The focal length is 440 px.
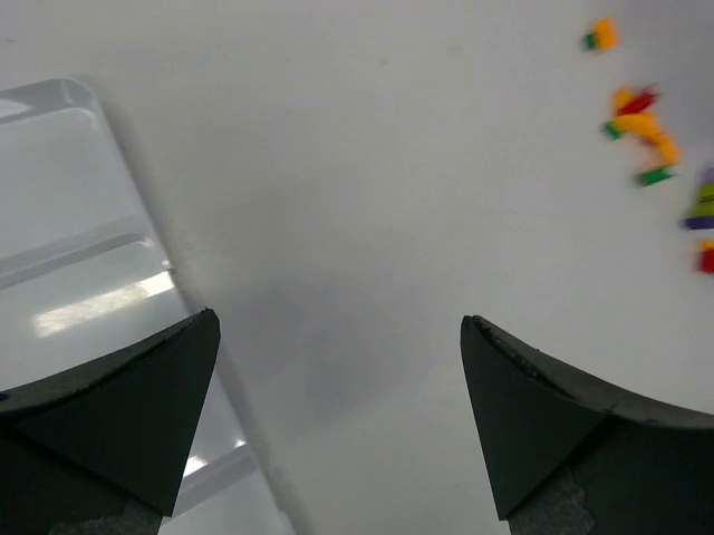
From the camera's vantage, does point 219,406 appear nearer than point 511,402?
No

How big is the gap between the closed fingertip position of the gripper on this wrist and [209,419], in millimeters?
219

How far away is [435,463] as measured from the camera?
1.308 ft

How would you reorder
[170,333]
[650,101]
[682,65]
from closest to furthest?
[170,333] < [650,101] < [682,65]

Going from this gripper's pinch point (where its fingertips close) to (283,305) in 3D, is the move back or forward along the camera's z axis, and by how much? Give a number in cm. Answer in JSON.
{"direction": "forward", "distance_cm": 20.4}

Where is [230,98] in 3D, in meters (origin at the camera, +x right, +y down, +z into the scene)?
(-0.100, -0.138, 0.349)

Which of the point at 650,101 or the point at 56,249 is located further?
the point at 650,101

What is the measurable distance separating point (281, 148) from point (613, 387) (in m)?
0.32

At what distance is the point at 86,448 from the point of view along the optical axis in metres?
0.08

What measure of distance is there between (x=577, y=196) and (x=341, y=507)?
0.41 metres

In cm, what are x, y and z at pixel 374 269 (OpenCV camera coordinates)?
(1.7, -0.1, 38.9)

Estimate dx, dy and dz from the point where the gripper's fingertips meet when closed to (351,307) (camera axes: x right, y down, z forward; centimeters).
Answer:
(0.3, 1.4, 22.8)

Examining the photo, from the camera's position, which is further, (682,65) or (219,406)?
(682,65)

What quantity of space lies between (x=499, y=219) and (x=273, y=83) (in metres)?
0.26

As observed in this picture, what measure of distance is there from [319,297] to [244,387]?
93mm

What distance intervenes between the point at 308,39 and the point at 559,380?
0.38 metres

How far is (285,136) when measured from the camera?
1.197 feet

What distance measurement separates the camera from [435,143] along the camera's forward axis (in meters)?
0.43

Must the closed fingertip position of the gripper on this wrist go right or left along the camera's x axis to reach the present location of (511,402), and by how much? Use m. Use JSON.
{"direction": "right", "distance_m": 0.043}

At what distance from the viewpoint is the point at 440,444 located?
15.82 inches

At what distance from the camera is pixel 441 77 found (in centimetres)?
43.6

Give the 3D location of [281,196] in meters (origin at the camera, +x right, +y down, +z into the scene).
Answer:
(-0.061, -0.061, 0.360)

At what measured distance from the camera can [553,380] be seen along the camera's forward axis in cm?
8.9

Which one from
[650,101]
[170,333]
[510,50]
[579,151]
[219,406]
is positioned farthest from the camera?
[650,101]

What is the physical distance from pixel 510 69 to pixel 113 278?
1.451 feet

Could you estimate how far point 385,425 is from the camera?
0.38 meters

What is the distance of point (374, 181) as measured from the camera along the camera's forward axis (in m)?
0.40
